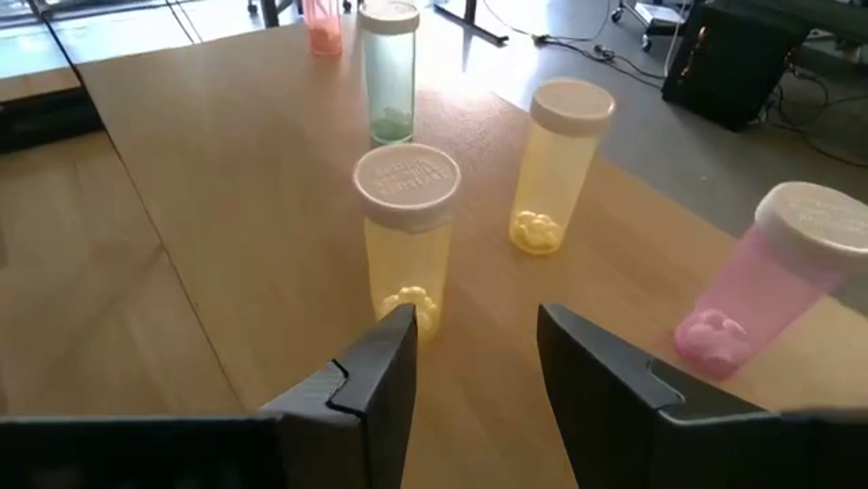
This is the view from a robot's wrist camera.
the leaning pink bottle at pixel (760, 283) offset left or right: right by 80 mm
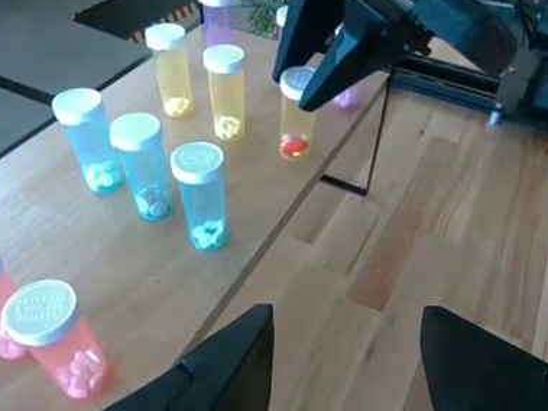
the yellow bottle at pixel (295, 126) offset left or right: left by 23 mm
